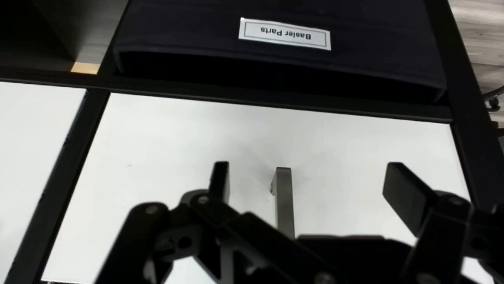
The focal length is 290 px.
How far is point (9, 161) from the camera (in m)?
0.245
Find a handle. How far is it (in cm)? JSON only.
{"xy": [284, 200], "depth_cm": 20.7}
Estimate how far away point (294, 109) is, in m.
0.282
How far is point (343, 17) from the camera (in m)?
0.303
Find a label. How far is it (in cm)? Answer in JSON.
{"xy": [284, 34], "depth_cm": 28.2}
